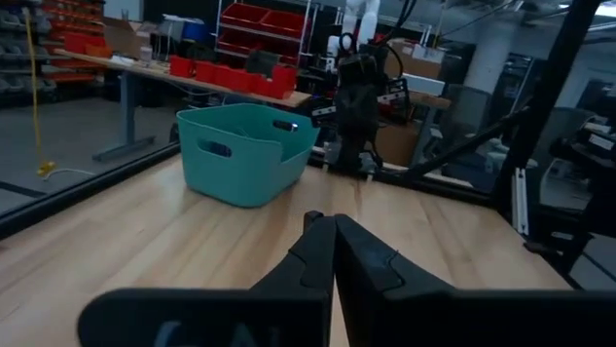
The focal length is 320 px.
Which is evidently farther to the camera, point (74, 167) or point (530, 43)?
point (530, 43)

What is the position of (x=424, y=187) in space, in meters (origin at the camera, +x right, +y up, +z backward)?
(0.282, -0.034, -0.757)

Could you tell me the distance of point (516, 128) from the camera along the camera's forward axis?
709 millimetres

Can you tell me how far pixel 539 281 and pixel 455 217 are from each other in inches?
7.71

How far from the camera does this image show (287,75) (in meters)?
2.07

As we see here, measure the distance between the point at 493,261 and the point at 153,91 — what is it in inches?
172.42

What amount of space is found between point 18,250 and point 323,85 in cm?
288.6

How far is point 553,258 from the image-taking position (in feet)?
1.84

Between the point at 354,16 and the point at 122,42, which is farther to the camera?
the point at 122,42

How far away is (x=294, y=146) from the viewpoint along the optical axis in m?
0.68

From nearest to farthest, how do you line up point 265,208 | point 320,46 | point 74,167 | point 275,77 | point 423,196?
point 265,208 < point 423,196 < point 275,77 < point 74,167 < point 320,46

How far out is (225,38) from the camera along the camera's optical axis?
12.139 feet

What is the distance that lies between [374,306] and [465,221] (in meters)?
0.67

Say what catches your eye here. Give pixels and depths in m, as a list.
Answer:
- bin (244, 151): 0.460 m

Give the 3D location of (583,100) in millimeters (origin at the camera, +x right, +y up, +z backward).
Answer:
(3930, 1035, -4428)

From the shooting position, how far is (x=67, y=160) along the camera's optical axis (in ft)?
8.16

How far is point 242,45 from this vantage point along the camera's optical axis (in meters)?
3.67

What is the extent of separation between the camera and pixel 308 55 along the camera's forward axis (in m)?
3.48
